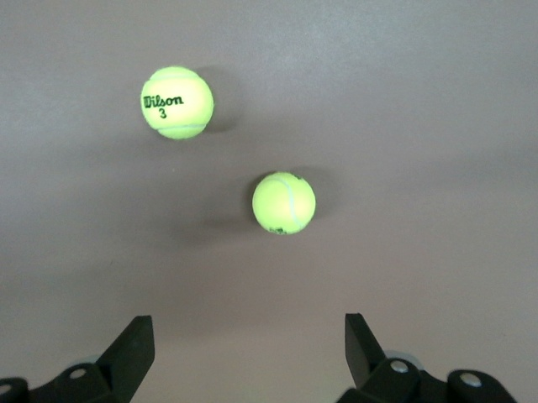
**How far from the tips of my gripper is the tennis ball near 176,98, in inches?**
8

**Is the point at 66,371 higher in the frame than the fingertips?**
no

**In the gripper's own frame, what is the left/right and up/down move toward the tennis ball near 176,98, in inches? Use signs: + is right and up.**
(-3, 5)

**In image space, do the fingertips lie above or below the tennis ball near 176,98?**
below

